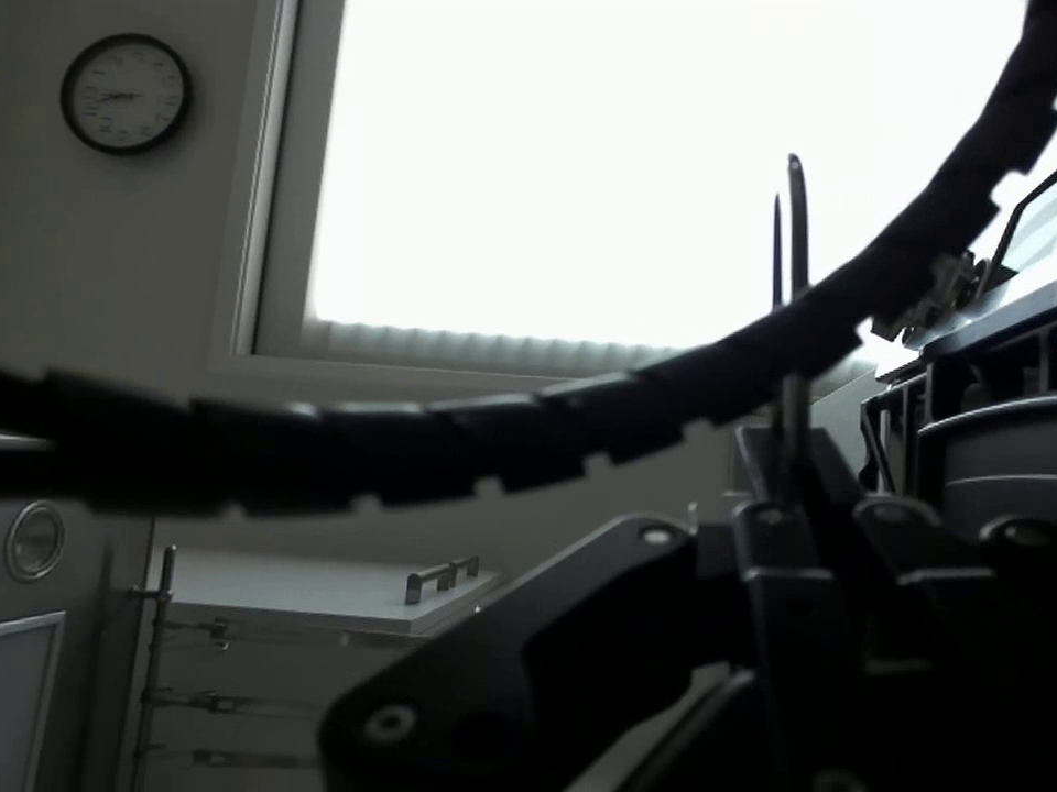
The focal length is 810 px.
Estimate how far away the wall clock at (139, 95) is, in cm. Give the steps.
Physical span ≈ 25.2 cm
Opposite edges: (62, 95), (192, 95)
Span in the image = 192 - 62 = 130 px
Depth = focal length × physical span / span in the image = 810 × 25.2 / 130 = 157.0 cm
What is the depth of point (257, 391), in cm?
156.1
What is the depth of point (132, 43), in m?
1.635
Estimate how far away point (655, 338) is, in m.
1.703
